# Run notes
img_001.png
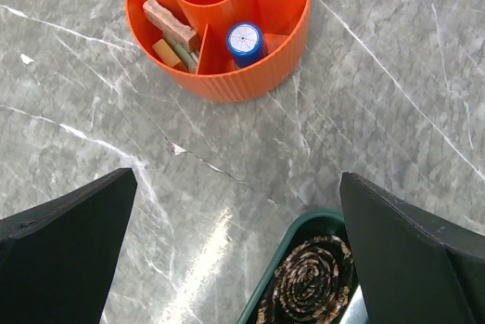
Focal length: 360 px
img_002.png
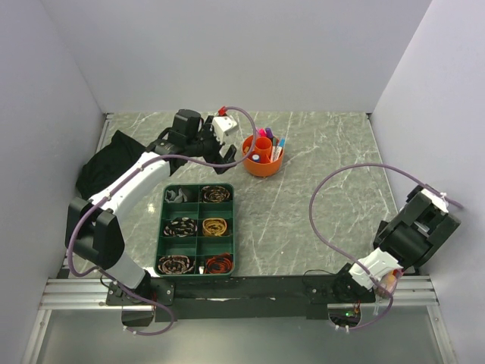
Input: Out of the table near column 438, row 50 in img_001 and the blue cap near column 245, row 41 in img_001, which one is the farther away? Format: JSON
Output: {"answer": "table"}
